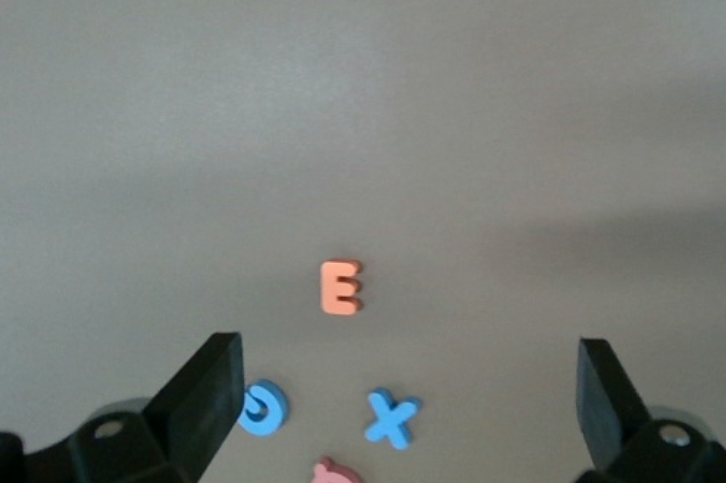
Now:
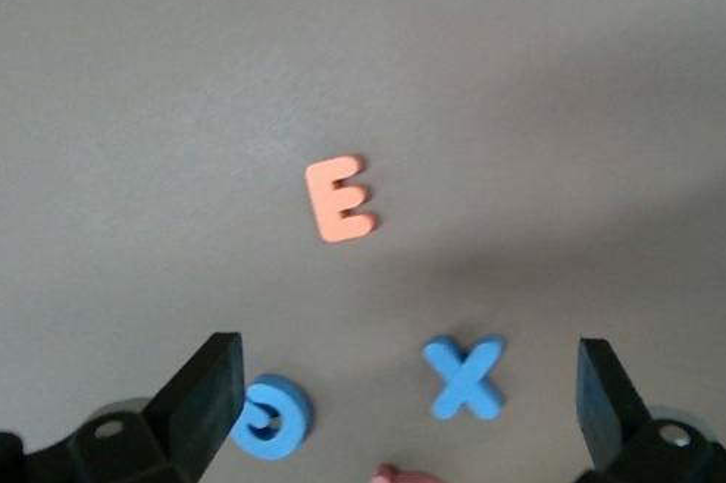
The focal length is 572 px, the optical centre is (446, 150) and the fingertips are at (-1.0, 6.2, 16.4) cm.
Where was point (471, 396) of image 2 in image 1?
[391, 432]
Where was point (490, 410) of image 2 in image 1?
[401, 443]
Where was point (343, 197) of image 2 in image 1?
[342, 288]
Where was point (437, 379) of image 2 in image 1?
[372, 415]
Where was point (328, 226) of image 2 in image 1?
[326, 303]
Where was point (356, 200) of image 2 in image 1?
[351, 291]
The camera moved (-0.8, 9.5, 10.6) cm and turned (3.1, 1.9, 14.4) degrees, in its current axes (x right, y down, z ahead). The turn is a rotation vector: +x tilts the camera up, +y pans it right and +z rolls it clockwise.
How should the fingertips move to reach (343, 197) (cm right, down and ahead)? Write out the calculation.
Same point in image 1: (342, 288)
Lens distortion: small
Without the rotation = (342, 288) rotated by (-3.1, -1.9, -14.4) degrees = (363, 346)
Shift in y = 346 - 197 = 149 px
Pixels from centre = 346 - 150 = 196 px
Depth = (focal length * move down - pixels from centre * move ahead) / shift = (572 * 9.5 - 196 * 10.6) / 149 = (5434 - 2077.6) / 149 = 3356.4 / 149 = 22.5 cm
Right of the camera = (x - centre x) * depth / focal length = (343 - 446) * 22.5 / 572 = -4.1 cm
Down from the camera = (y - centre y) * depth / focal length = (197 - 150) * 22.5 / 572 = 1.8 cm
From the fingertips = (right, down, depth) - fingertips = (-4.1, 1.8, 22.5) - (-1.0, 6.2, 16.4) = (-3.1, -4.4, 6.1) cm
Would the fingertips close on that exact spot? no
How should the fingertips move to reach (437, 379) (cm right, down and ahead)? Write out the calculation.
Same point in image 1: (372, 415)
Lens distortion: small
Without the rotation = (372, 415) rotated by (-3.1, -1.9, -14.4) degrees = (425, 467)
Shift in y = 467 - 379 = 88 px
Pixels from centre = 467 - 150 = 317 px
Depth = (focal length * move down - pixels from centre * move ahead) / shift = (572 * 9.5 - 317 * 10.6) / 88 = (5434 - 3360.2) / 88 = 2073.8 / 88 = 23.6 cm
Right of the camera = (x - centre x) * depth / focal length = (437 - 446) * 23.6 / 572 = -0.4 cm
Down from the camera = (y - centre y) * depth / focal length = (379 - 150) * 23.6 / 572 = 9.4 cm
From the fingertips = (right, down, depth) - fingertips = (-0.4, 9.4, 23.6) - (-1.0, 6.2, 16.4) = (0.6, 3.2, 7.2) cm
Would the fingertips close on that exact spot? no
